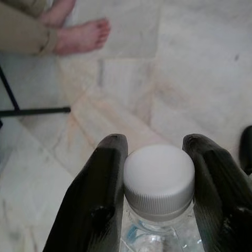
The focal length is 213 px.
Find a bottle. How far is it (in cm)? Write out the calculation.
Location: (158, 182)
Opposite edges: (125, 198), (192, 198)
Size in pixels = 192 - 125 = 67 px
Real size: about 2.4 cm
Depth = focal length * real size / size in pixels = 213 * 2.4 / 67 = 7.6 cm
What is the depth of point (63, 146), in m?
0.80
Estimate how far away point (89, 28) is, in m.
0.73
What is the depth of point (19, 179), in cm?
86.9
